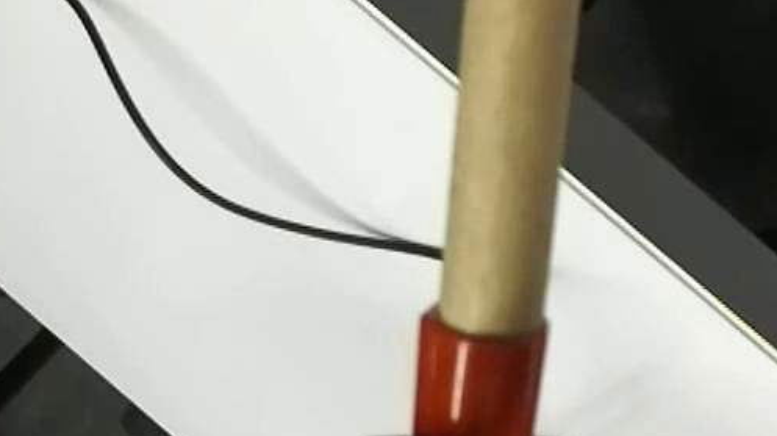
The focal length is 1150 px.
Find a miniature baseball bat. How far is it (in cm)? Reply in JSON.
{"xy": [501, 197], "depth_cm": 15.3}
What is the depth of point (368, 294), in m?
0.70
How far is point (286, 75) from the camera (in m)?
0.58
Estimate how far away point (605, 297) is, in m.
0.55
